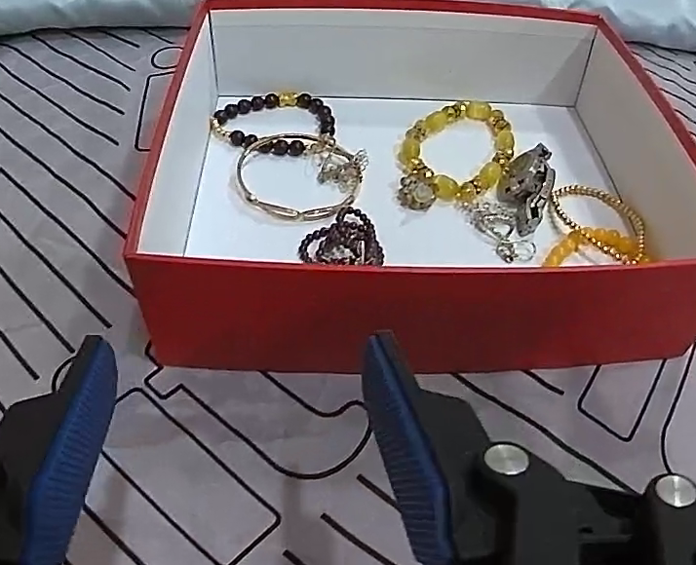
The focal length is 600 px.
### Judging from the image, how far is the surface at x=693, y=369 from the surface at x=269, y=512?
191 millimeters

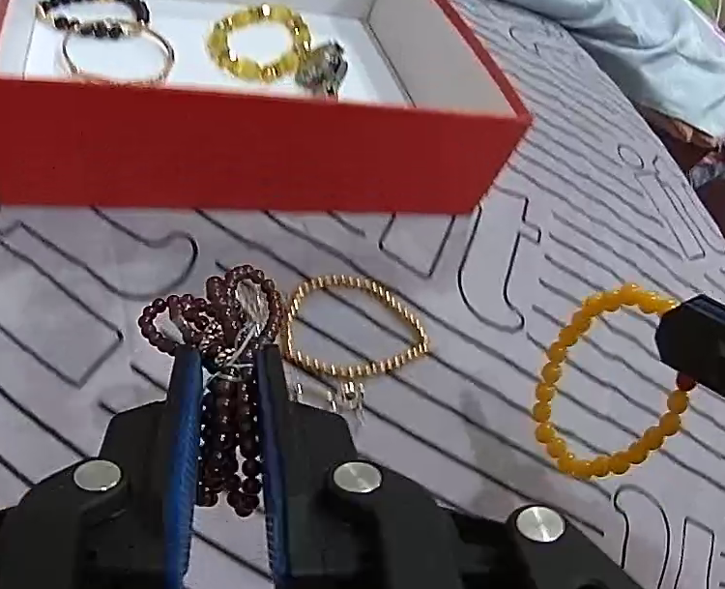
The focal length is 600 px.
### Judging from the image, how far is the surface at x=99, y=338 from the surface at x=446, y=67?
234 millimeters

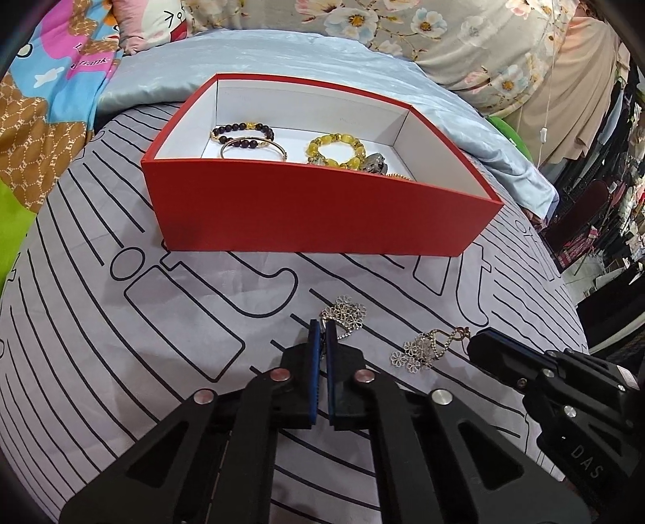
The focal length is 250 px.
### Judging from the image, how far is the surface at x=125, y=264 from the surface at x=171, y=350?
65 millimeters

